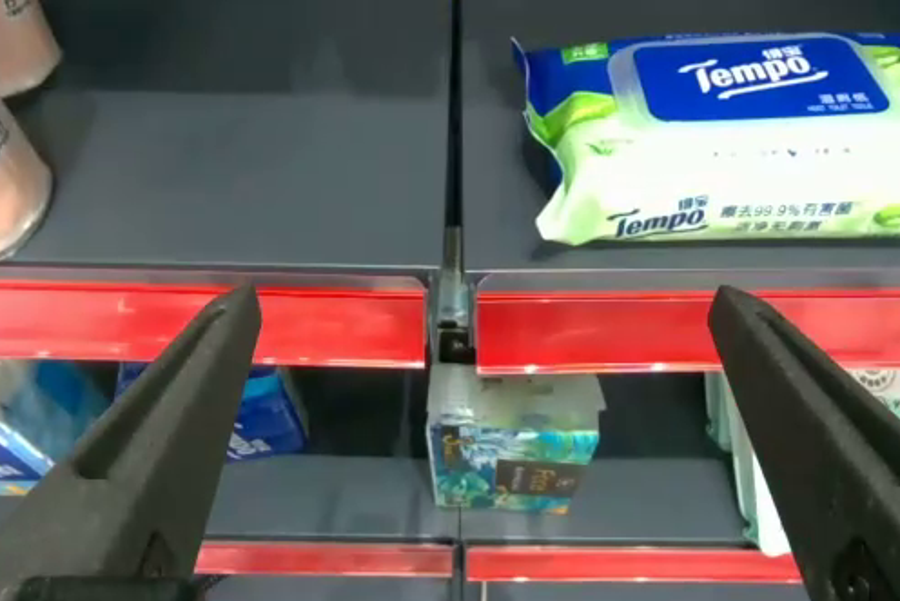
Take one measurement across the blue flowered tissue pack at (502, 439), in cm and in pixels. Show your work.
Real size ≈ 13.0 cm
Edge pixels: (429, 434), (596, 447)
Size in the image = sqrt((596 - 429)^2 + (447 - 434)^2) = 168 px
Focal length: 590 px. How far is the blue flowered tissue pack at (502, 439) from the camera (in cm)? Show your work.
Distance = focal length * real size / size in the image = 590 * 13.0 / 168 = 45.7 cm
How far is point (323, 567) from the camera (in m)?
0.613
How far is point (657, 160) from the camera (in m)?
0.241
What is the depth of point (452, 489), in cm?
55.9
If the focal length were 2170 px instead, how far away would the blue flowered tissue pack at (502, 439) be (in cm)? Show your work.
Distance = focal length * real size / size in the image = 2170 * 13.0 / 168 = 167.9 cm
